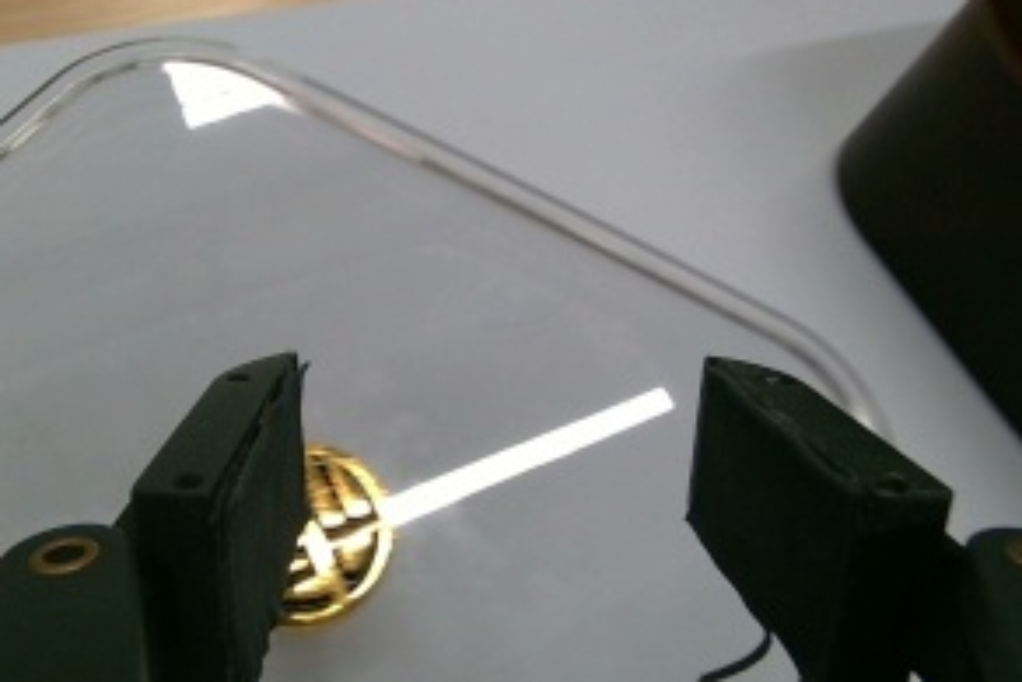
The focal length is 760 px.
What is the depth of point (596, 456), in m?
0.191
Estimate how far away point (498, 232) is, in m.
0.219
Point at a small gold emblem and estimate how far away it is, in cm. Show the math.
Location: (344, 550)
Edge pixels: (331, 616), (354, 460)
Apparent size = sqrt((354 - 331)^2 + (616 - 460)^2) = 158 px
Physical size ≈ 3.3 cm
Depth = focal length * physical size / apparent size = 760 * 3.3 / 158 = 15.9 cm
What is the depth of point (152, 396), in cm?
17.7
